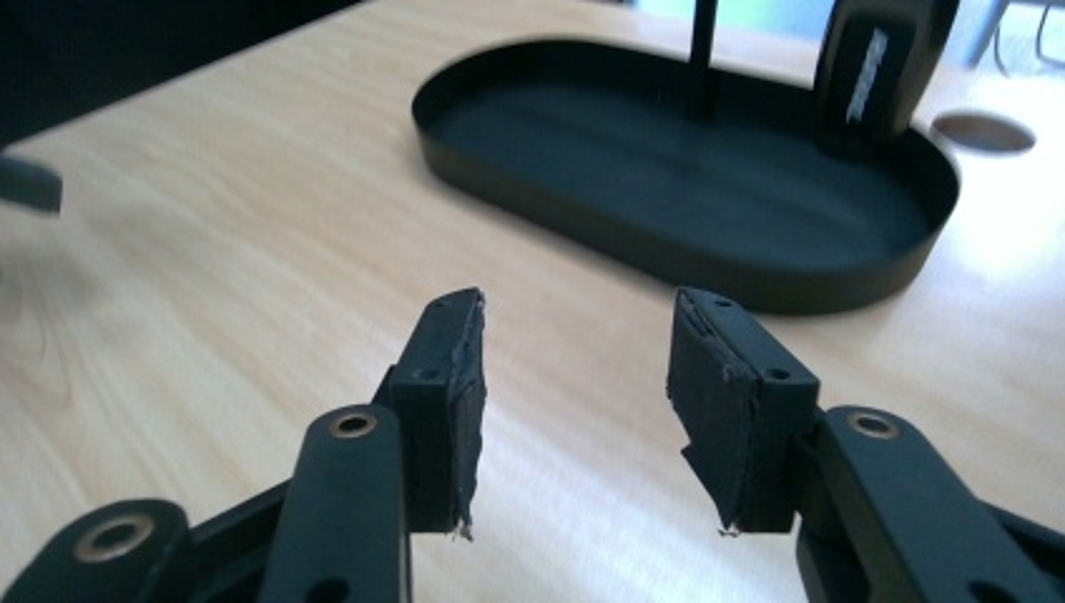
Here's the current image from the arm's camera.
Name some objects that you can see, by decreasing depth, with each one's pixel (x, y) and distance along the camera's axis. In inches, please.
black oval tray: [719, 182], 11.7 in
black handheld device: [877, 59], 10.3 in

